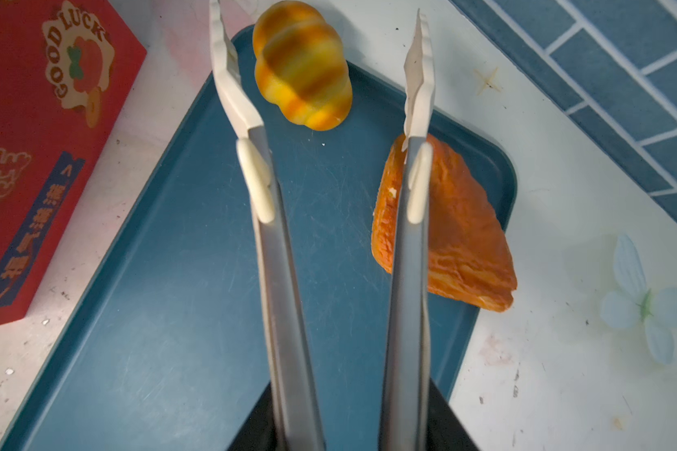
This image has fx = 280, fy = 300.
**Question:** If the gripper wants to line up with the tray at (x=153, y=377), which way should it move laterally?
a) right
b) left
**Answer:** b) left

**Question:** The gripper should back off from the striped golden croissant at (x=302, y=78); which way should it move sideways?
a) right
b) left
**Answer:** a) right

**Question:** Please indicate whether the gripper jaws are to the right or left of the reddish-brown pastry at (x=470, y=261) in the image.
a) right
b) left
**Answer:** b) left

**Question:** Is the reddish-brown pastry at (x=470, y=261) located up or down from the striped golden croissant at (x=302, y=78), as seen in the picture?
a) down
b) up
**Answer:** a) down

